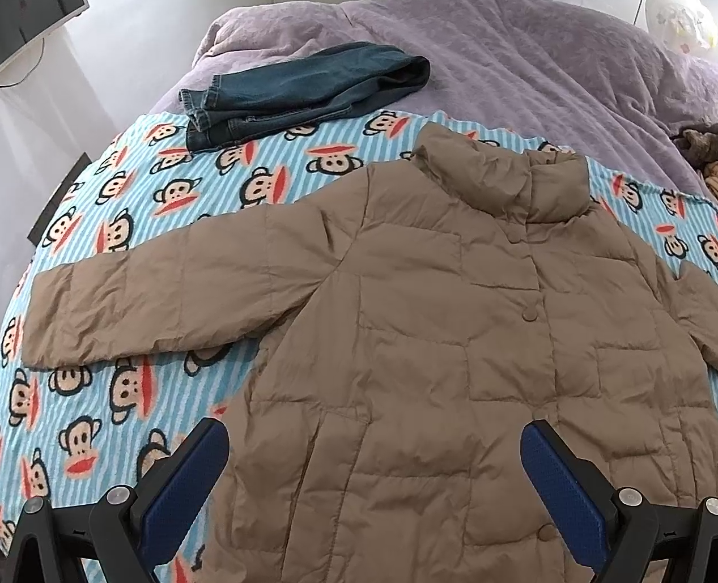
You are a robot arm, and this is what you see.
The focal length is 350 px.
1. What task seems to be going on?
Folding a jacket
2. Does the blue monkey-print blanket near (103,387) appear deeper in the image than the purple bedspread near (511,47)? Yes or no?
No.
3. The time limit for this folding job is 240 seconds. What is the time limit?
The time limit is 240 seconds.
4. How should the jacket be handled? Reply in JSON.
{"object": "jacket", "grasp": "pinch the fabric at a sleeve end or hem", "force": "gentle", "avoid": "pulling on the buttons"}
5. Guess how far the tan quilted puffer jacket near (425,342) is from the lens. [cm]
The tan quilted puffer jacket near (425,342) sits about 31.5 cm away.
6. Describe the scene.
A brown quilted jacket is spread out on a blue striped blanket printed with monkey faces. Behind it lie a folded pair of dark blue jeans and a rumpled purple cover. Two black gripper fingers with blue pads reach in from the bottom of the view.
